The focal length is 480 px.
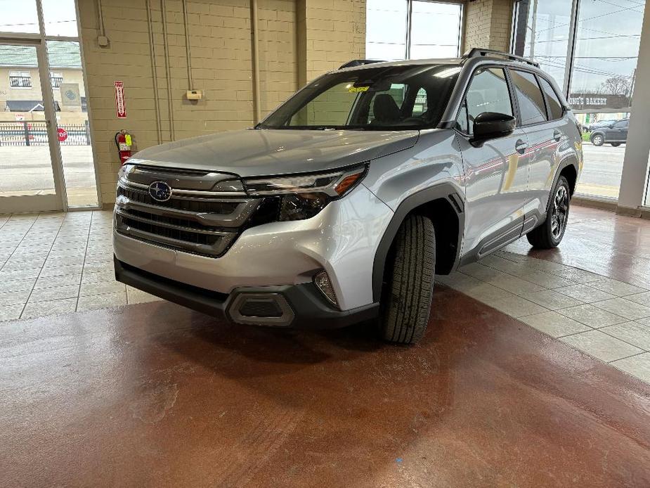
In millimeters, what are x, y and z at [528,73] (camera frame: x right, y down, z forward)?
(1586, -1326, 3711)

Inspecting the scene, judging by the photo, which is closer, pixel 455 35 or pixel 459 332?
pixel 459 332

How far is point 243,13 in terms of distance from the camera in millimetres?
7453

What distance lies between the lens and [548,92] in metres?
4.00

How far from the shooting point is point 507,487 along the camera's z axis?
161 centimetres

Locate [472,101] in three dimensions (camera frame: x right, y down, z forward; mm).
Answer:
(879, -847, 2840)

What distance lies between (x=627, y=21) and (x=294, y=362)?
742cm

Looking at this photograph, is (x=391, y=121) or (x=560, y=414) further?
(x=391, y=121)

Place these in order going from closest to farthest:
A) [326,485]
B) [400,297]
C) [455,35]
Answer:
[326,485], [400,297], [455,35]

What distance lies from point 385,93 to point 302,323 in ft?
5.39

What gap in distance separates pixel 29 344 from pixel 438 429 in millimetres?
2257

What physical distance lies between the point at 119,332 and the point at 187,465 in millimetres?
1376

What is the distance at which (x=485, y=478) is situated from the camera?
165 centimetres

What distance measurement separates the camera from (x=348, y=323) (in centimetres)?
210

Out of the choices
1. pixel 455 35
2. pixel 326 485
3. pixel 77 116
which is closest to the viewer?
pixel 326 485

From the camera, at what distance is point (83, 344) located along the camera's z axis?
2.70 m

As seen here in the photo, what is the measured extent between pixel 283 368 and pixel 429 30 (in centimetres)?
844

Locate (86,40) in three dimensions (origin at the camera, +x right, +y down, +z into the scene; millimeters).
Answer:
(-3378, -2876, 6742)

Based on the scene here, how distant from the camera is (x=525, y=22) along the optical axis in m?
8.81

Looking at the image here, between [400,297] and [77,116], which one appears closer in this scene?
[400,297]

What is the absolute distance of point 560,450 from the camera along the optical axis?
5.91 ft

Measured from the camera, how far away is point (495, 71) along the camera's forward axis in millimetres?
3174

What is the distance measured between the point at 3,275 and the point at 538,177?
435 centimetres
